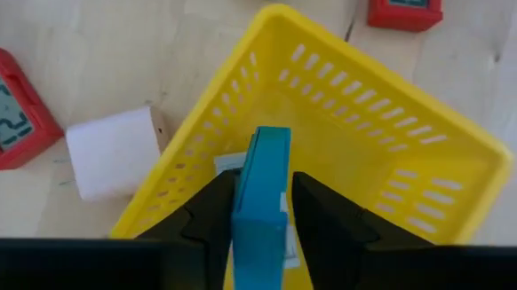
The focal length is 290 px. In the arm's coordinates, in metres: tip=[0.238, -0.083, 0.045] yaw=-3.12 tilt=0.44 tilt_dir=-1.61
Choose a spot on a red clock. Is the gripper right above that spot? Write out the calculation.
Red clock: at (3, 109)
Spot straight below the gripper: (262, 183)
Gap right in the image ≈ -0.135 m
Gap up in the image ≈ 0.036 m
Image right, in the arm's axes = (cos(yaw), sin(yaw)) = (cos(-3.12), sin(-3.12)) = (-1.000, -0.022)
Image up, in the arm's axes = (-sin(yaw), cos(yaw)) = (0.022, -1.000)
Move = gap right × image right + gap up × image up = -0.135 × (-1.000, -0.022) + 0.036 × (0.022, -1.000) = (0.136, -0.033) m
New position = tip + move = (0.238, -0.083) + (0.136, -0.033) = (0.374, -0.116) m
Length of the move = √(0.136² + (-0.033)²) = 0.140 m
Lined up (within 0.02 m)? 0.140 ≥ 0.02, so no
